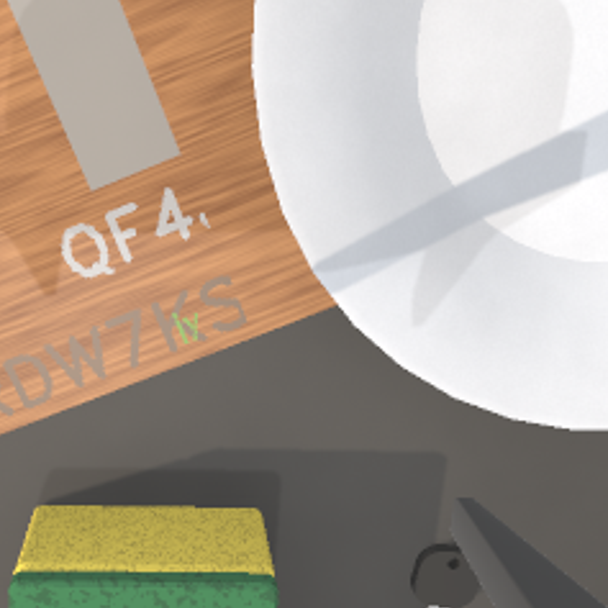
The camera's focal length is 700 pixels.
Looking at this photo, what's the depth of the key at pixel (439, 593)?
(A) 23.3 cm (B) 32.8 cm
A

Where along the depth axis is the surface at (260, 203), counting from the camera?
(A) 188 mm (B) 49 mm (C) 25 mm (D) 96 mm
A

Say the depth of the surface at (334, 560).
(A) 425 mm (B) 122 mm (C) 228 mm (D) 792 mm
C

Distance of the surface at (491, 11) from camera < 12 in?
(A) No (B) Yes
B

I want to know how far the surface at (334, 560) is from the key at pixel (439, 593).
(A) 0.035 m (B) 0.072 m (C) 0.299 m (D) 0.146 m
A

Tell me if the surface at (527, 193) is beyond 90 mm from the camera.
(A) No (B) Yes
B

